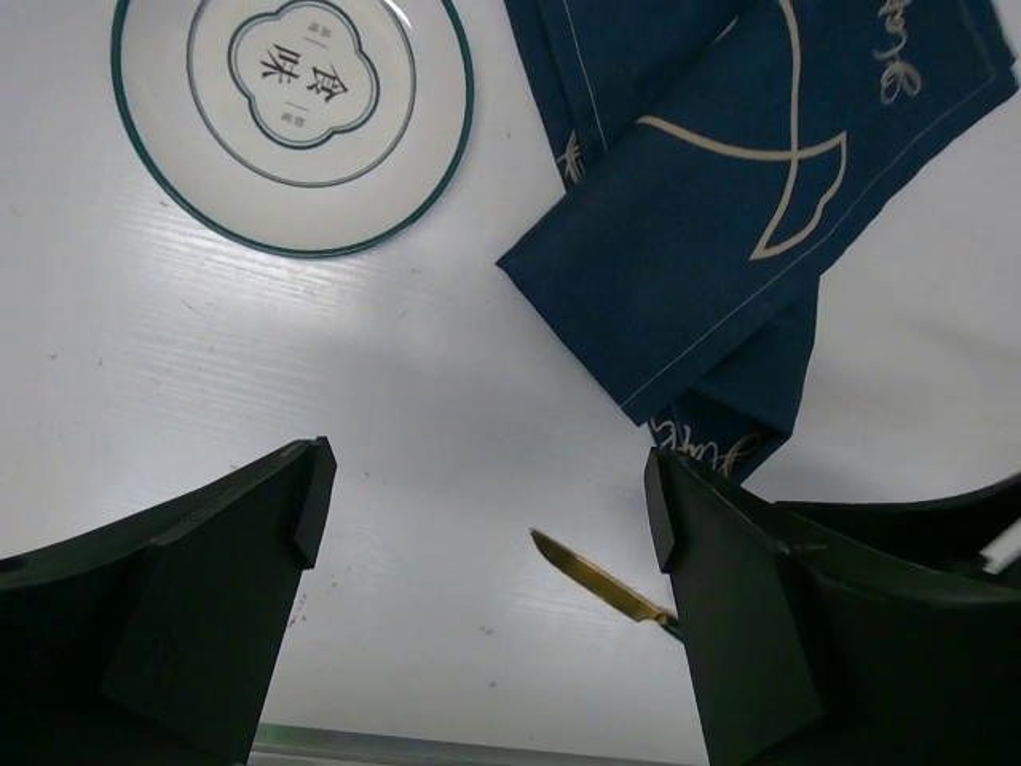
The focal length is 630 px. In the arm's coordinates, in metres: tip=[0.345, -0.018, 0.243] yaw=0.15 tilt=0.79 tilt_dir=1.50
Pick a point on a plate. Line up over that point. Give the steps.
Plate: pixel (303, 123)
Spot straight below the gripper: (418, 370)
Gap right in the picture ≈ -0.061 m
Gap up in the picture ≈ 0.136 m
Picture right, in the arm's axes = (cos(yaw), sin(yaw)) = (cos(0.15), sin(0.15)) = (0.989, 0.149)
Picture up, in the arm's axes = (-sin(yaw), cos(yaw)) = (-0.149, 0.989)
Move = gap right × picture right + gap up × picture up = -0.061 × (0.989, 0.149) + 0.136 × (-0.149, 0.989) = (-0.081, 0.125) m
New position = tip + move = (0.345, -0.018) + (-0.081, 0.125) = (0.264, 0.107) m
Distance to move = √((-0.081)² + 0.125²) = 0.149 m
Already lined up (within 0.02 m)? 0.149 ≥ 0.02, so no
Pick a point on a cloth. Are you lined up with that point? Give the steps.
Cloth: pixel (731, 136)
Spot straight below the gripper: (418, 370)
Gap right in the picture ≈ 0.172 m
Gap up in the picture ≈ 0.136 m
Picture right, in the arm's axes = (cos(yaw), sin(yaw)) = (cos(0.15), sin(0.15)) = (0.989, 0.149)
Picture up, in the arm's axes = (-sin(yaw), cos(yaw)) = (-0.149, 0.989)
Move = gap right × picture right + gap up × picture up = 0.172 × (0.989, 0.149) + 0.136 × (-0.149, 0.989) = (0.150, 0.160) m
New position = tip + move = (0.345, -0.018) + (0.150, 0.160) = (0.495, 0.142) m
Distance to move = √(0.150² + 0.160²) = 0.219 m
Lined up (within 0.02 m)? 0.219 ≥ 0.02, so no
